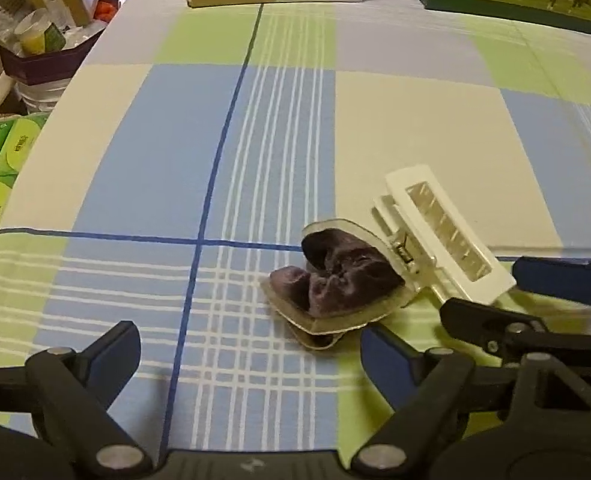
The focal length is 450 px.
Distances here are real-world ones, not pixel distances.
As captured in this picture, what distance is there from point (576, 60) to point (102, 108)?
484 mm

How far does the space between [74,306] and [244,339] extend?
8.8 centimetres

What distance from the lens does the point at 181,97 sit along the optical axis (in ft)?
1.012

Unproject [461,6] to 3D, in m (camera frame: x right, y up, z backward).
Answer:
(0.190, 0.254, -0.426)

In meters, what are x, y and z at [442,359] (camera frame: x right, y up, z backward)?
(0.036, -0.029, -0.103)

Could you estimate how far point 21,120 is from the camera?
0.567 metres

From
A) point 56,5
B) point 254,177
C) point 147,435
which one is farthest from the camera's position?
point 56,5

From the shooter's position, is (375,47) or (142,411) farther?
(375,47)

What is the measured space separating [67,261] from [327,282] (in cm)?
14.3

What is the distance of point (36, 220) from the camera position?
235 millimetres

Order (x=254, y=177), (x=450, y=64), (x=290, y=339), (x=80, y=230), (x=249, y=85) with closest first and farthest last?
(x=290, y=339) < (x=80, y=230) < (x=254, y=177) < (x=249, y=85) < (x=450, y=64)

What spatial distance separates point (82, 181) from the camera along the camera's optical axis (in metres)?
0.256

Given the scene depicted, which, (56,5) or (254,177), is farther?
(56,5)

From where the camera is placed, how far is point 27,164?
262 mm

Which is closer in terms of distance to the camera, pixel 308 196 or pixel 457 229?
pixel 457 229

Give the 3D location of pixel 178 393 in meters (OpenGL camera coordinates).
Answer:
(-0.050, -0.068, -0.186)

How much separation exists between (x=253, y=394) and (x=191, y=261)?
78 millimetres

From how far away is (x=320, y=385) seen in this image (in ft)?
0.634

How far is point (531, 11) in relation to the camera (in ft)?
1.421

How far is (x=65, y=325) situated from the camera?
19.9cm

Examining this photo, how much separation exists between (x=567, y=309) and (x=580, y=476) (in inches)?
8.03

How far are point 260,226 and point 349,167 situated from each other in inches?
2.81

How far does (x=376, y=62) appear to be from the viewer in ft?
1.153
